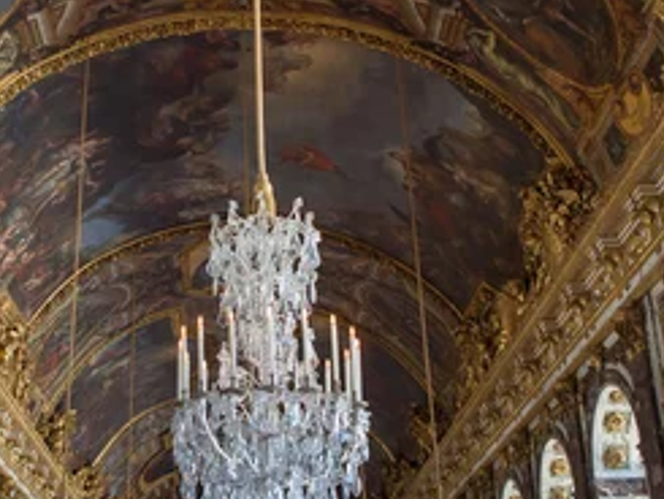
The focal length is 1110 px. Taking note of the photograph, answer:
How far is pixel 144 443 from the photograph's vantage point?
3263 cm

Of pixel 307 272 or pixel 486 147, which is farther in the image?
pixel 486 147

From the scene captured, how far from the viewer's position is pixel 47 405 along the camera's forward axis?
2262 centimetres

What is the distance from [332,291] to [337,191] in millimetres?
4966

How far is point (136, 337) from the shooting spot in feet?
82.3

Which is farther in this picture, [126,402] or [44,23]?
[126,402]

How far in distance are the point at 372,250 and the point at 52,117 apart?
7662mm

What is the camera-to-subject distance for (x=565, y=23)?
1254 centimetres

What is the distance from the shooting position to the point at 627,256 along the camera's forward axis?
12613 mm

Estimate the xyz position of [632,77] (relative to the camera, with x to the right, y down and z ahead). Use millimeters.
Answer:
(3162, -1827, 11910)

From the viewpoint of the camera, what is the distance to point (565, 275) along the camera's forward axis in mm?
14366

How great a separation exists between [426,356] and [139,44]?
9.81m

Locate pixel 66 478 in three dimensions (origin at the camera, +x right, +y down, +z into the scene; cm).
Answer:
(-578, 495, 2437)

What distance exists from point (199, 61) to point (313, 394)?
9457 millimetres

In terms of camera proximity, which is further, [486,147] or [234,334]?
[486,147]

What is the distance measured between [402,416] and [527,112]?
47.8ft

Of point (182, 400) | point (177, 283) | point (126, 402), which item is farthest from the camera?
point (126, 402)

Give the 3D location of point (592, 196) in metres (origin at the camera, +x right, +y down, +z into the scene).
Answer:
(3.14, -0.66, 13.78)

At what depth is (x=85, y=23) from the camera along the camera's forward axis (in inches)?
548

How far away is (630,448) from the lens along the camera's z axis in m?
14.2

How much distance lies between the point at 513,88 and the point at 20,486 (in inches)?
457

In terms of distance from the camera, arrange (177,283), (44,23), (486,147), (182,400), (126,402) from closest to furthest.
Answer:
(182,400) → (44,23) → (486,147) → (177,283) → (126,402)

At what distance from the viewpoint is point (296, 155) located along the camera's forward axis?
730 inches
